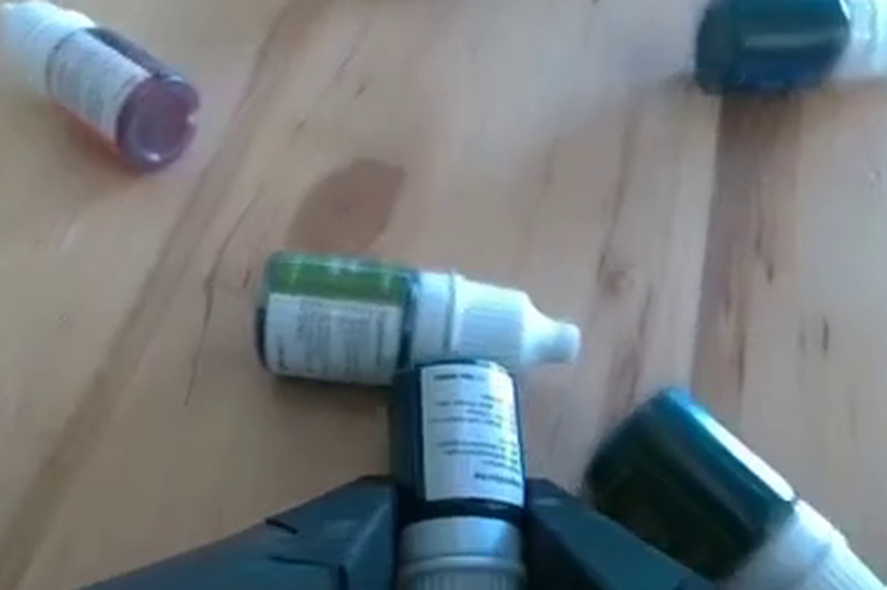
Shift the hand to face the white-labelled bottle seen at 462,436: how much over and up or down? [inches] Answer in a sentence. Answer: For a straight-on approach to the white-labelled bottle seen at 462,436, shift the end effector 0.0 inches left and 0.6 inches up.
